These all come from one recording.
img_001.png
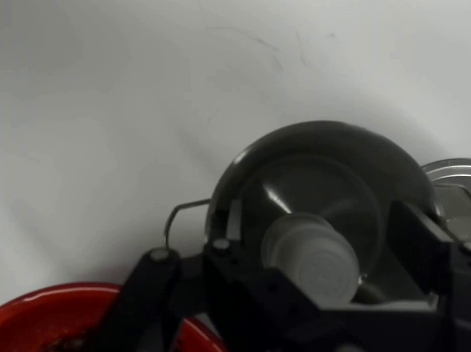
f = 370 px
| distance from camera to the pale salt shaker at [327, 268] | 14 centimeters. |
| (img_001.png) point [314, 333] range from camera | 8 centimeters. |
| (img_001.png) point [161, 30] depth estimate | 24 centimeters. |
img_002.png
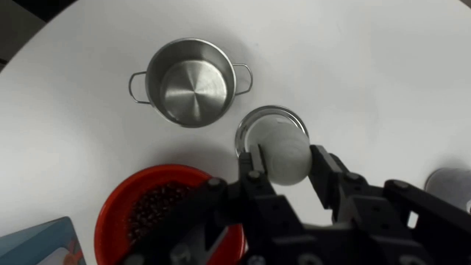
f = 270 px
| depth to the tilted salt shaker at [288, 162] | 16 centimeters. |
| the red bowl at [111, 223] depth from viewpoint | 30 centimeters. |
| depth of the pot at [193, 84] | 35 centimeters. |
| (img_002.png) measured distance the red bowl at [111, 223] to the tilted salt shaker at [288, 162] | 23 centimeters. |
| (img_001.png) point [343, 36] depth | 23 centimeters. |
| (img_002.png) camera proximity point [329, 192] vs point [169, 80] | Point [329, 192]. |
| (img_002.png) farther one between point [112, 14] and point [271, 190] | Point [112, 14]. |
